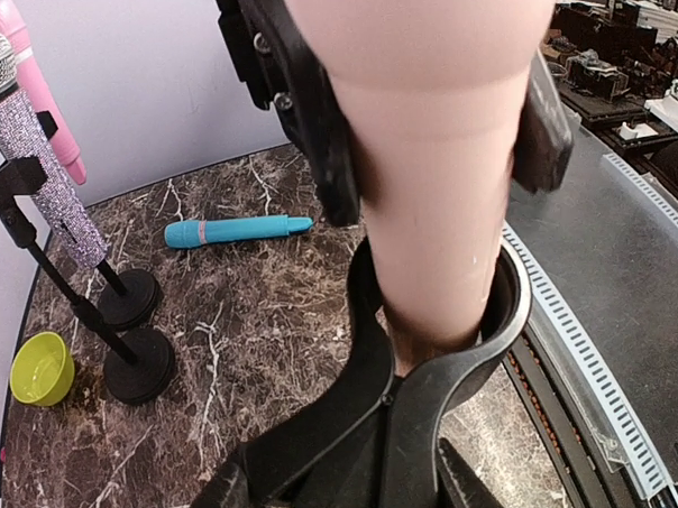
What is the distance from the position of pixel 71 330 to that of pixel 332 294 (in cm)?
42.2

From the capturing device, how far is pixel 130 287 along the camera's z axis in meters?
0.53

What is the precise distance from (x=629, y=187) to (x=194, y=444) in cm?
82.2

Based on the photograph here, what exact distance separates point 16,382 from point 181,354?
0.27m

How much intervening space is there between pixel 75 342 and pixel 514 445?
0.61 metres

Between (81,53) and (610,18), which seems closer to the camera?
(81,53)

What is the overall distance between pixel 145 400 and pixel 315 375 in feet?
0.72

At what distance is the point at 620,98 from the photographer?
2366mm

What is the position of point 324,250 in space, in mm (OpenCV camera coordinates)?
(-20, -5, 559)

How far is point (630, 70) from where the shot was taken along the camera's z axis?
2368 mm

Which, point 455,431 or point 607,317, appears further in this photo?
point 607,317

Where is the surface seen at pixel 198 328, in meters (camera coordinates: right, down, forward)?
(-0.190, 0.100, 0.490)

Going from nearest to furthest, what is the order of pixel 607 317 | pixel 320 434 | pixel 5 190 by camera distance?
pixel 320 434 → pixel 5 190 → pixel 607 317

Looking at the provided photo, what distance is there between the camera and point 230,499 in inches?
2.59

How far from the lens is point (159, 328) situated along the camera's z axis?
494mm

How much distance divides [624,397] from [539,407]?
0.384 ft

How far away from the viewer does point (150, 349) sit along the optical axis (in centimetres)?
45.2

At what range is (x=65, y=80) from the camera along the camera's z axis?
0.58 meters

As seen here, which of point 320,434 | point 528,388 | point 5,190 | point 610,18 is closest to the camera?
point 320,434

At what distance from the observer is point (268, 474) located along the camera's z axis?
74 mm

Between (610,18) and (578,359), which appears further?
(610,18)

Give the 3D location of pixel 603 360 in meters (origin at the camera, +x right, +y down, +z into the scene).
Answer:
(0.327, 0.131, 0.387)

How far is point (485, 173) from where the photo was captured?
0.206 feet
